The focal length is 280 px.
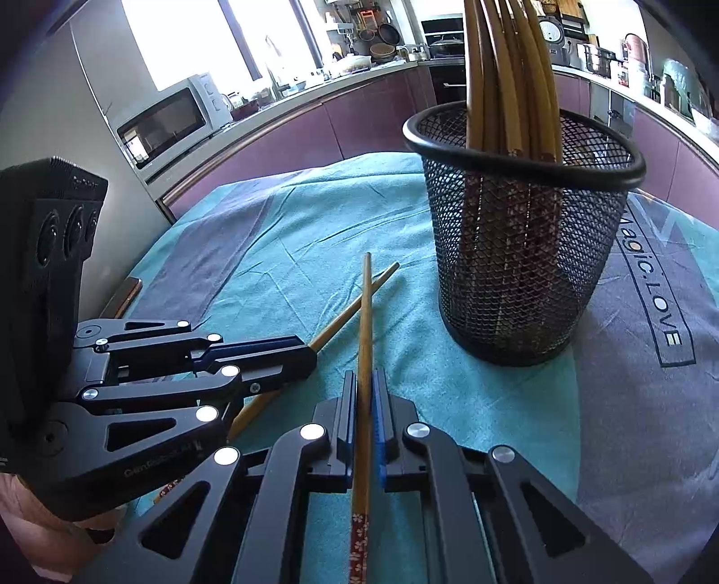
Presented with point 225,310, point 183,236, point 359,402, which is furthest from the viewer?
point 183,236

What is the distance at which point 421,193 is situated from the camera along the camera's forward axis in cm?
21.8

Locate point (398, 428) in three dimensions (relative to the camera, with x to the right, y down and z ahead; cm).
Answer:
(1.1, 3.6, 8.0)

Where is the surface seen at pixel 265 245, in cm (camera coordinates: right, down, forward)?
(-8.8, -6.0, 23.7)

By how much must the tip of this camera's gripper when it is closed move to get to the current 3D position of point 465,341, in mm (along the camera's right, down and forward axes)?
(50, -22, 0)

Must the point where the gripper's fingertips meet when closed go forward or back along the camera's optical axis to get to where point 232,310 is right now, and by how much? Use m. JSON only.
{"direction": "forward", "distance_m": 0.064}

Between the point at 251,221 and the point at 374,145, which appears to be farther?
the point at 374,145

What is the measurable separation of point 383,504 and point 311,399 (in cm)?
6.4

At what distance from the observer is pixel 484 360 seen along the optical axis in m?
0.12

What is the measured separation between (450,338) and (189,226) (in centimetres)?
37.6

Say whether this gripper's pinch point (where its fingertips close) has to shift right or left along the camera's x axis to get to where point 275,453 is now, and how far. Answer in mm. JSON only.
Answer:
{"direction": "left", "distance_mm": 24}

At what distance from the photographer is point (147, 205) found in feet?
1.31

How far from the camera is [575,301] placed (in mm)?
83

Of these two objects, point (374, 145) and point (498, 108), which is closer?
point (498, 108)

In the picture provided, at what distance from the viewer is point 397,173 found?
0.25 meters

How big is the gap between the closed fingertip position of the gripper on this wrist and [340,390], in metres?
0.01

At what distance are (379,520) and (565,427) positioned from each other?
3.59 inches

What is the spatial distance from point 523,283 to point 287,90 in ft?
5.81

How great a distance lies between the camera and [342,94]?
0.94m

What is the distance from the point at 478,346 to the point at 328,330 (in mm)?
78

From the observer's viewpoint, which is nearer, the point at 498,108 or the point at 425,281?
the point at 498,108

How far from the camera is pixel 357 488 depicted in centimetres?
8.3

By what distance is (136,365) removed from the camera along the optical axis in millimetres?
83

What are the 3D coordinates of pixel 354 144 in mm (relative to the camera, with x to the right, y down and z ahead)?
(-34, -773, 1120)

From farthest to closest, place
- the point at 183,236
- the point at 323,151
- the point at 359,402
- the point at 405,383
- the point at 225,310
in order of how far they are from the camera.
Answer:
the point at 323,151 > the point at 183,236 > the point at 225,310 > the point at 405,383 > the point at 359,402

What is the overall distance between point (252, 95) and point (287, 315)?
1528 mm

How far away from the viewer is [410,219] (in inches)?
8.13
